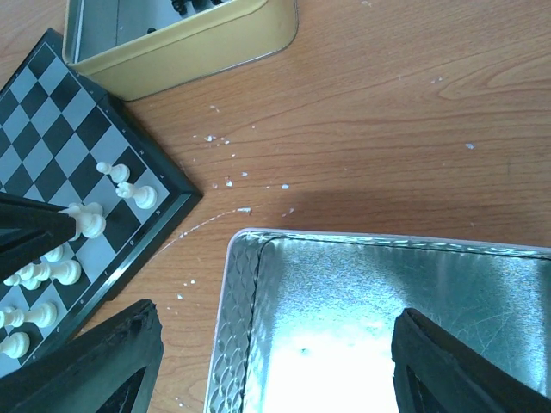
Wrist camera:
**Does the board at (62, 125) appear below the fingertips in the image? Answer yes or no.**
No.

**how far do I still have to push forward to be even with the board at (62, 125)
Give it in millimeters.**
241 mm in the pointing direction.

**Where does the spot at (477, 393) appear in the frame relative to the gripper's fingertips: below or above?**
The spot at (477, 393) appears below the gripper's fingertips in the frame.

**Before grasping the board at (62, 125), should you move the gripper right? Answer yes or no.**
no

